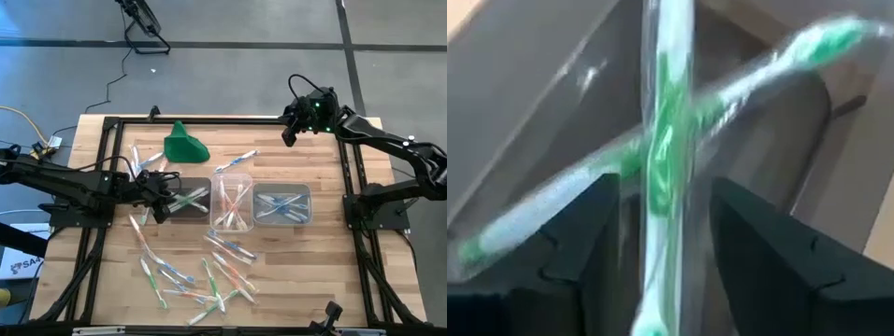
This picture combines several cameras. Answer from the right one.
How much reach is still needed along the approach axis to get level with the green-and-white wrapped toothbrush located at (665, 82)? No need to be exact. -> ~0.06 meters.
